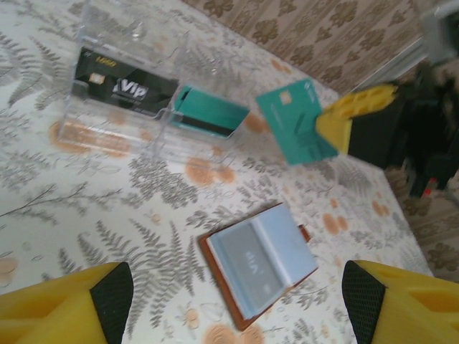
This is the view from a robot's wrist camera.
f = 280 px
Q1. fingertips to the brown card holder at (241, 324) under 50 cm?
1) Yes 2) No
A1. 1

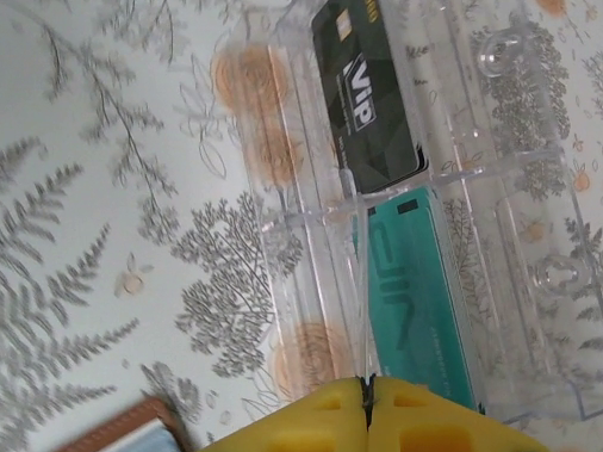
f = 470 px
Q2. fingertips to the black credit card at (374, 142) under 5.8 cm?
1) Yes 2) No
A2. 2

